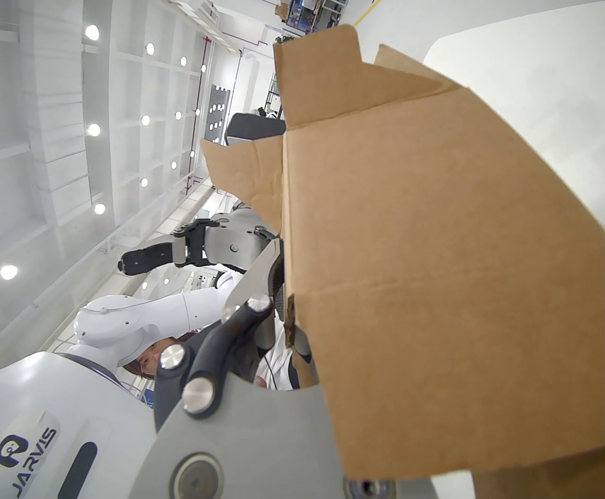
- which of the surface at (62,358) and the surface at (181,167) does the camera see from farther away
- The surface at (181,167)
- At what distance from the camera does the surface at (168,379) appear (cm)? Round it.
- 6 cm
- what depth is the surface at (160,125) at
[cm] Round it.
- 575 cm
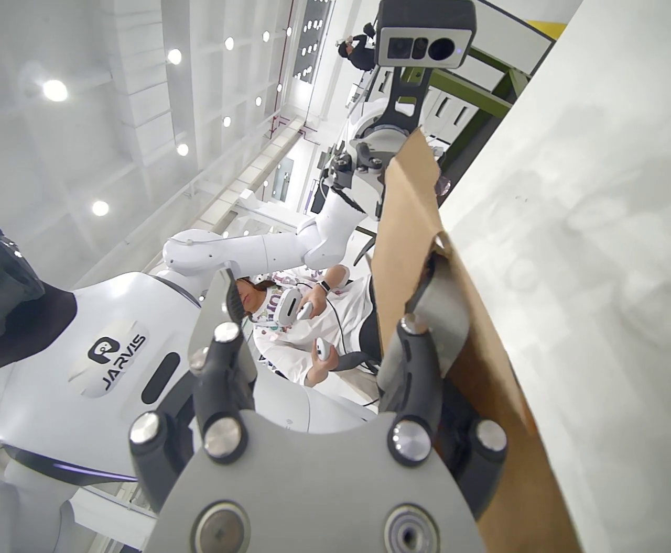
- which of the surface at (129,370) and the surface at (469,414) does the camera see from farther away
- The surface at (129,370)
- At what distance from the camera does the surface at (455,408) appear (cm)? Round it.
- 8 cm
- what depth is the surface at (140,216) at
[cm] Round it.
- 469 cm
